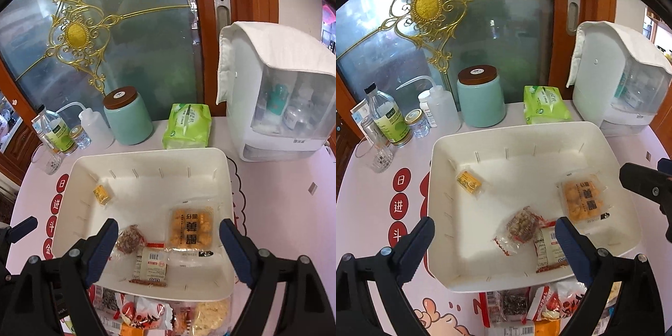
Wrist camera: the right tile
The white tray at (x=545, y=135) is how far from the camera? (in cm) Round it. 29 cm
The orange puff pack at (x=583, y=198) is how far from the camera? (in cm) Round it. 24 cm
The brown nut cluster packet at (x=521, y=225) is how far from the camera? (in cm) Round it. 24 cm
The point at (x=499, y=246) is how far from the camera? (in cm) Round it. 24 cm
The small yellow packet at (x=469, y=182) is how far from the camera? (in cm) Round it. 29 cm
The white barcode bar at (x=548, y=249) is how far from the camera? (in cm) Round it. 23 cm
